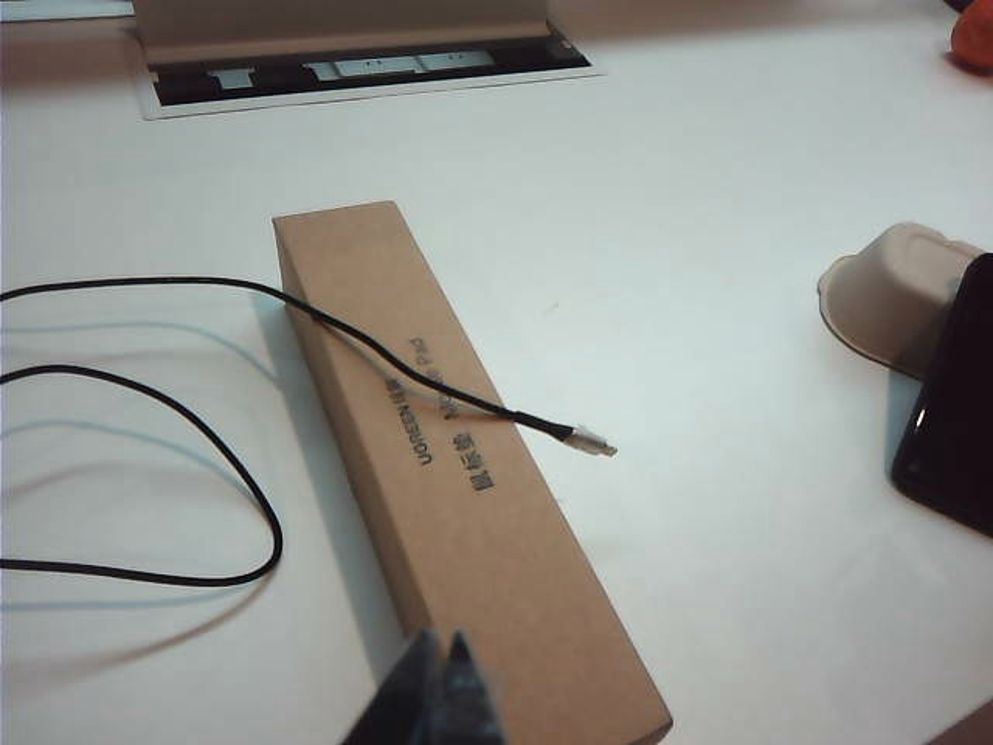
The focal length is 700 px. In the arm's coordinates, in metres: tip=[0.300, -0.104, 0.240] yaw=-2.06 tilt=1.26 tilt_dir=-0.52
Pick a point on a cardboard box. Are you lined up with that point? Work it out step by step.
Cardboard box: pixel (452, 483)
Spot straight below the gripper: below the picture
Gap right in the picture ≈ 0.001 m
Gap up in the picture ≈ 0.125 m
Picture right, in the arm's axes = (cos(yaw), sin(yaw)) = (cos(-2.06), sin(-2.06)) = (-0.470, -0.883)
Picture up, in the arm's axes = (-sin(yaw), cos(yaw)) = (0.883, -0.470)
Move = gap right * picture right + gap up * picture up = 0.001 * (-0.470, -0.883) + 0.125 * (0.883, -0.470) = (0.110, -0.060) m
Goal = tip + move = (0.300, -0.104) + (0.110, -0.060) = (0.410, -0.164) m
Length of the move = sqrt(0.110^2 + (-0.060)^2) = 0.125 m
Lined up (within 0.02 m)? 0.125 >= 0.02, so no
